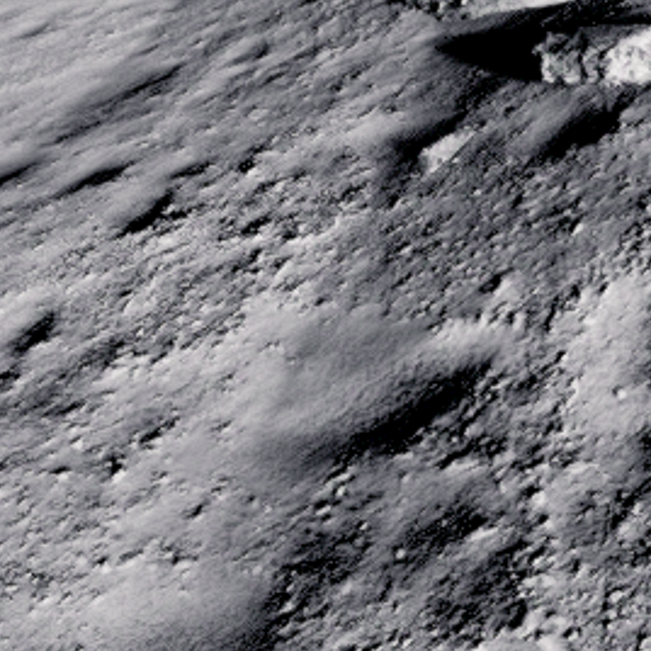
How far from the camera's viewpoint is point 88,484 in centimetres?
440

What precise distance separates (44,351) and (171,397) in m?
1.15

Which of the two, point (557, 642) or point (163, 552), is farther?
point (163, 552)

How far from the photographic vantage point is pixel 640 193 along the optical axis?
14.8 feet

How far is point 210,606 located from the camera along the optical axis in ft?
12.0

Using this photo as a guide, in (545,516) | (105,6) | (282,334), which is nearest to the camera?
(545,516)

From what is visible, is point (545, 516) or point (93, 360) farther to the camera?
point (93, 360)

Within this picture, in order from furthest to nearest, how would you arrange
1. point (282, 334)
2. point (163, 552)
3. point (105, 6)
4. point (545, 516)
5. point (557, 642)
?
point (105, 6)
point (282, 334)
point (163, 552)
point (545, 516)
point (557, 642)

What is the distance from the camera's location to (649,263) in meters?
4.13

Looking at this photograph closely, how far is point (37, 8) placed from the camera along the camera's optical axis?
11.3 m

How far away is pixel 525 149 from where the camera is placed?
534cm

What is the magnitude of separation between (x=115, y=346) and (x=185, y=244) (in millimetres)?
1031

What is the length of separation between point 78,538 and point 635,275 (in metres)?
3.27

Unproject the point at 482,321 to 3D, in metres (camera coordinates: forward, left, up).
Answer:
(4.31, -0.89, 0.02)

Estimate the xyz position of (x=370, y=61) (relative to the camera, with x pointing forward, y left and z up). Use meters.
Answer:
(7.31, -0.44, 2.47)

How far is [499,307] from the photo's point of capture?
171 inches

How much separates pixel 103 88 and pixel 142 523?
608 centimetres

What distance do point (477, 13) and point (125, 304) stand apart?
4.27 metres

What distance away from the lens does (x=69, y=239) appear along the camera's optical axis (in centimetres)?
625

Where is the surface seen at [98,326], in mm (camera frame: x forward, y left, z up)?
(5418, 1542, -12)

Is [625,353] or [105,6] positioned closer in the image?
[625,353]

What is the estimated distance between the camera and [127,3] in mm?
10651

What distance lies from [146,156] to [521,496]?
4.87 m
